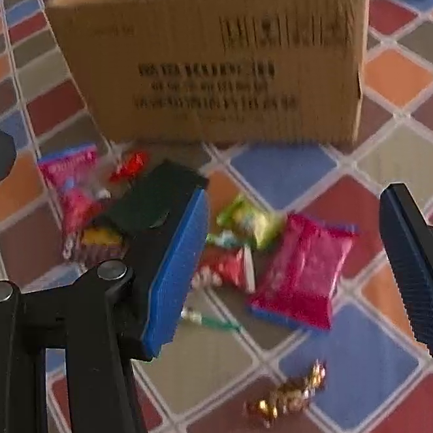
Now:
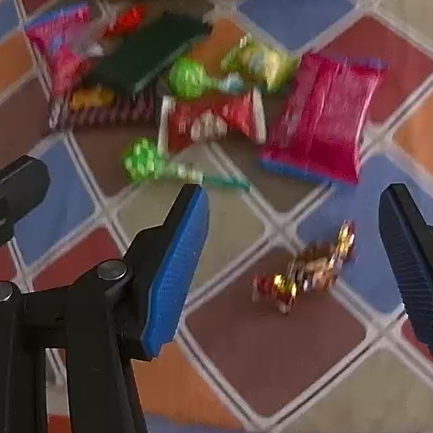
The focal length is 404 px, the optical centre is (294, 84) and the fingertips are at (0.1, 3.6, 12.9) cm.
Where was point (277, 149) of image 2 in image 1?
[263, 298]
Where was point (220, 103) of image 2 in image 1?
[216, 259]
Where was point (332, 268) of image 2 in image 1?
[306, 397]
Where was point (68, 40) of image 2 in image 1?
[79, 181]
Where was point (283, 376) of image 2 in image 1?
out of view
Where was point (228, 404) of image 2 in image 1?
out of view
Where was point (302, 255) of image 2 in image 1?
[282, 386]
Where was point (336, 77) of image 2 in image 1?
[315, 240]
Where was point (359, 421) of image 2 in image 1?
out of view
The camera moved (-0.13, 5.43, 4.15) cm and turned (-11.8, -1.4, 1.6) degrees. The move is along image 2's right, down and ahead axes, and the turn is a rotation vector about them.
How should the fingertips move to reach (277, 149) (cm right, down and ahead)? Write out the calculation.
Match in image 1: (263, 298)
Lens distortion: too large to triangulate
Depth by eye ≈ 22.0 cm
Right of the camera = (x − centre x) × depth / focal length = (277 − 294) × 22.0 / 404 = -0.9 cm
Down from the camera = (y − centre y) × depth / focal length = (149 − 84) × 22.0 / 404 = 3.5 cm
From the fingertips = (right, down, depth) − fingertips = (-0.9, 3.5, 22.0) − (0.1, 3.6, 12.9) = (-1.0, -0.1, 9.1) cm
Between the fingers? no
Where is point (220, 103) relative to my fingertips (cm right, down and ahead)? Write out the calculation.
Match in image 1: (216, 259)
Lens distortion: too large to triangulate
Depth by eye ≈ 22.9 cm
Right of the camera = (x − centre x) × depth / focal length = (220 − 294) × 22.9 / 404 = -4.2 cm
Down from the camera = (y − centre y) × depth / focal length = (103 − 84) × 22.9 / 404 = 1.1 cm
From the fingertips = (right, down, depth) − fingertips = (-4.2, 1.1, 22.9) − (0.1, 3.6, 12.9) = (-4.3, -2.5, 10.0) cm
Between the fingers? no
